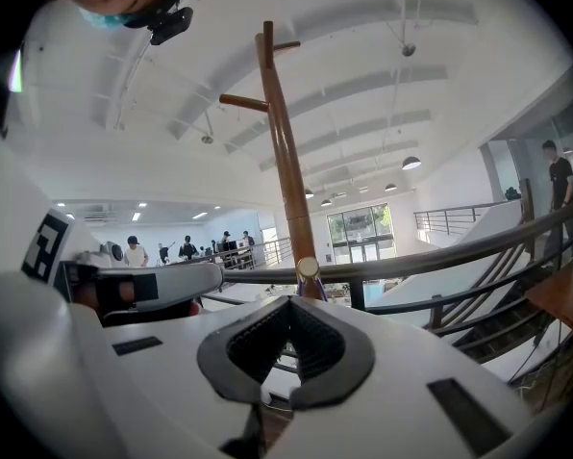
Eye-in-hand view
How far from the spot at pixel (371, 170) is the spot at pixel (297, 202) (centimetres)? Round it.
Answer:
About 615 cm.
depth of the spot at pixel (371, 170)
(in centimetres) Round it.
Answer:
About 489 cm.
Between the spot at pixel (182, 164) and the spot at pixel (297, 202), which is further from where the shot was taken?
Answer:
I think the spot at pixel (182, 164).
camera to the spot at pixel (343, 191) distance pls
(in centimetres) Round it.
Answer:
That's 588 cm.
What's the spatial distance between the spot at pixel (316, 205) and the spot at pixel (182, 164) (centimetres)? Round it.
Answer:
Somewhere around 514 cm.
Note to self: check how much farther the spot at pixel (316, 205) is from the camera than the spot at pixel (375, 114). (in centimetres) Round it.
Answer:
Approximately 358 cm.
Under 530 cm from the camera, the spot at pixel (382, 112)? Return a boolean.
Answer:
true
